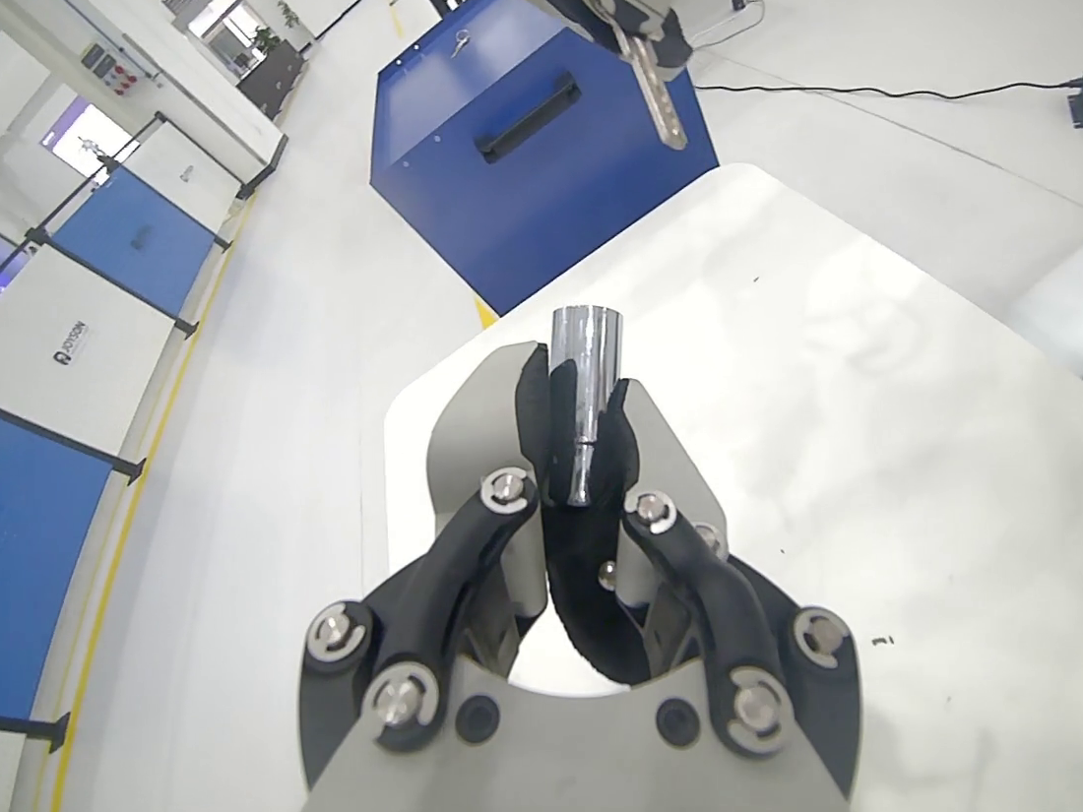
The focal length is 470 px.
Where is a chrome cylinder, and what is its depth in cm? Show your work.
Pixel: (584, 332)
Opposite edges: (578, 505), (587, 305)
Apparent size = sqrt((587 - 578)^2 + (505 - 305)^2) = 200 px
Actual size ≈ 4.9 cm
Distance from the camera = focal length * actual size / apparent size = 470 * 4.9 / 200 = 11.5 cm
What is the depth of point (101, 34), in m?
3.699
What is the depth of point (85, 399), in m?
2.703
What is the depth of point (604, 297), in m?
0.572
